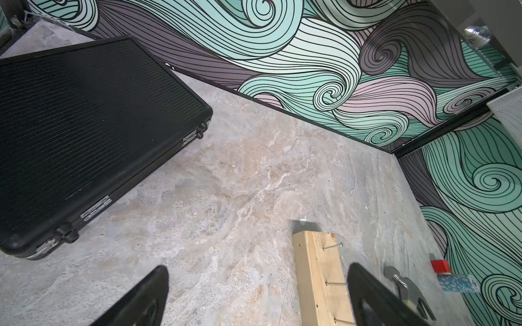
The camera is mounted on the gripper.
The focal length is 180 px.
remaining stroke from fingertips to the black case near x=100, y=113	20.3 centimeters.
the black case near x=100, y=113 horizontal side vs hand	Left.
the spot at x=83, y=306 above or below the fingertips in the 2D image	Below.
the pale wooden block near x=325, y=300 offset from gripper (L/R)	Right: 11.3 centimeters.
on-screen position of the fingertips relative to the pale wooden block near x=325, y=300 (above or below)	Above.
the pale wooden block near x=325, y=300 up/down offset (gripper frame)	Down: 23.7 centimeters.
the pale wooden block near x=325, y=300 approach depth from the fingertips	11.5 centimeters.
